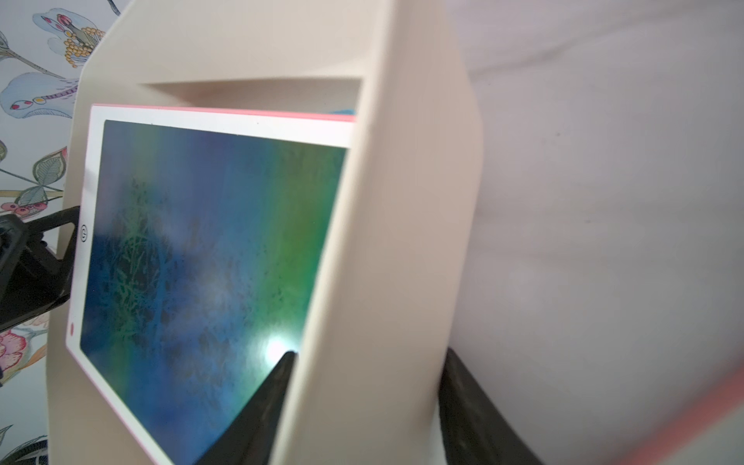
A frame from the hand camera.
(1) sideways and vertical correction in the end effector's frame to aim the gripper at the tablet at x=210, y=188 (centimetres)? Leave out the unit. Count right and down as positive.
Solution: (-7.7, -4.5)
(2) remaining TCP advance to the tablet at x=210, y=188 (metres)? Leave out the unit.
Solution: 0.060
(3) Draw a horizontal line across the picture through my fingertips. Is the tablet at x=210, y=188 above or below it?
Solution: above
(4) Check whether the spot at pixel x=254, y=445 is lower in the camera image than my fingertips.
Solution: yes
